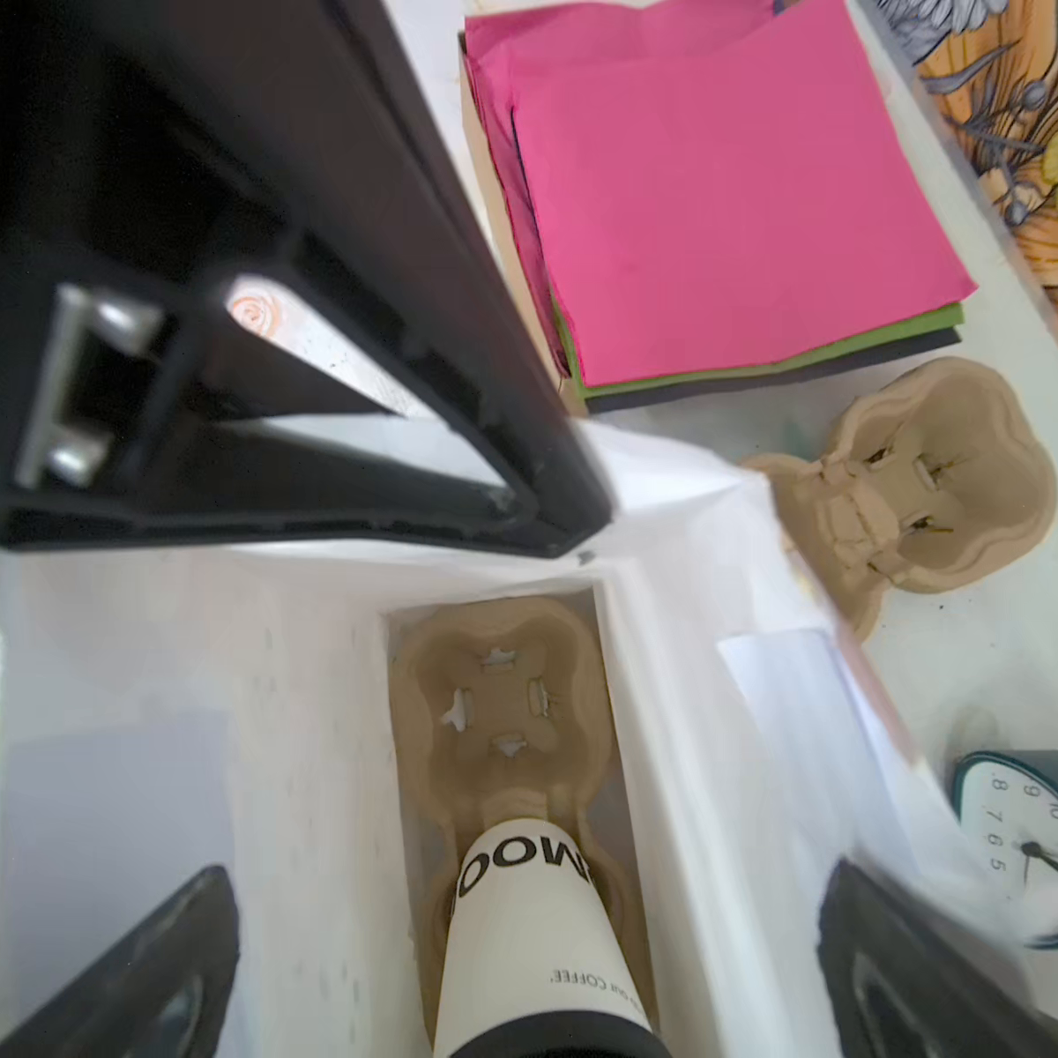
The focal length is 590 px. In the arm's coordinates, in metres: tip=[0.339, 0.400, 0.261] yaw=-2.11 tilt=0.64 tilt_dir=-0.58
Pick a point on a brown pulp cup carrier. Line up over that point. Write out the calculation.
Brown pulp cup carrier: pixel (500, 685)
Where the gripper would land: (508, 741)
Error right in the image ≈ -0.004 m
Error up in the image ≈ 0.027 m
Image right, in the arm's axes = (cos(yaw), sin(yaw)) = (cos(-2.11), sin(-2.11)) = (-0.513, -0.858)
Image up, in the arm's axes = (-sin(yaw), cos(yaw)) = (0.858, -0.513)
Move = error right · image right + error up · image up = -0.004 · (-0.513, -0.858) + 0.027 · (0.858, -0.513) = (0.025, -0.010) m
Target = tip + move = (0.339, 0.400) + (0.025, -0.010) = (0.364, 0.390) m
Distance to move = √(0.025² + (-0.010)²) = 0.027 m
Lined up already (within 0.02 m)? 0.027 ≥ 0.02, so no
